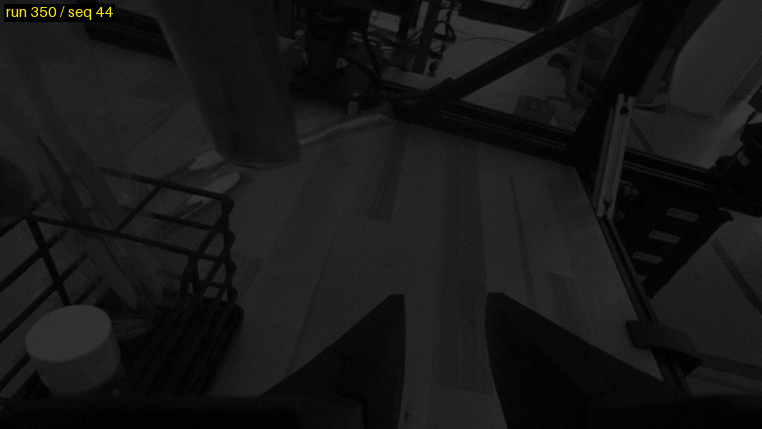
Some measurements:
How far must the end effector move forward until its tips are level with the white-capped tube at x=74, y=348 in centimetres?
2.0

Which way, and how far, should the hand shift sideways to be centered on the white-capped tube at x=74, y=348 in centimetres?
left 12.2

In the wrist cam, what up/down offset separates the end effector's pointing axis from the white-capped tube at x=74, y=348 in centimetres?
down 2.6

